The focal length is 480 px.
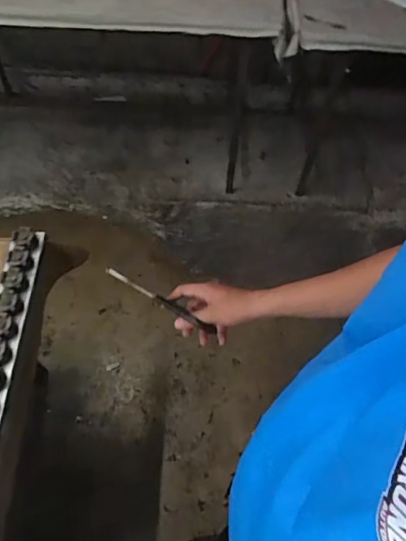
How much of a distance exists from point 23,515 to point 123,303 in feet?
2.163

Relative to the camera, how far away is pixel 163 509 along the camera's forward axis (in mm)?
1396

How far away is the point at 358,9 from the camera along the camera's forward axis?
3.716ft

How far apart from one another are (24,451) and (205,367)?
0.566 meters

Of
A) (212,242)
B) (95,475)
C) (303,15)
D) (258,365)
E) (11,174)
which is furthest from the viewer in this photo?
(11,174)

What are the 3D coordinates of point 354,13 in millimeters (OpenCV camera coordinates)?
(377, -640, 1131)

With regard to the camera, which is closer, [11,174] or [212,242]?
[212,242]

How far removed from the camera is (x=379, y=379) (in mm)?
310

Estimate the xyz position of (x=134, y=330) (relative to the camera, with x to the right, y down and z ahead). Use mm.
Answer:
(-230, 199, 1634)

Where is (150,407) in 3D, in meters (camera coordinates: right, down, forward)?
(-0.159, 0.420, 1.517)

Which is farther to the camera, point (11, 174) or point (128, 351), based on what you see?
point (11, 174)

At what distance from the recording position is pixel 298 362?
1547mm

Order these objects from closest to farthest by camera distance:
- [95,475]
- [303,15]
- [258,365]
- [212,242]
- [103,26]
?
[303,15] < [103,26] < [95,475] < [258,365] < [212,242]

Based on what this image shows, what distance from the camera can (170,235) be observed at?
5.775 feet

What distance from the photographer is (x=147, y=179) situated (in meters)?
1.814

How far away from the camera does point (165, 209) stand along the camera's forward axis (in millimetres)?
1928

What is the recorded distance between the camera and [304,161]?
1864mm

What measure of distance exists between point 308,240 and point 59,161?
1100mm

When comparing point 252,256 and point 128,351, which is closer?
point 128,351

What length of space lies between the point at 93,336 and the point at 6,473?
454mm

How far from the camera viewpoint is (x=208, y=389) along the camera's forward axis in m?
1.538

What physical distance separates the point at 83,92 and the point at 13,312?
159.9 cm

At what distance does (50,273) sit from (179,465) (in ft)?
2.662
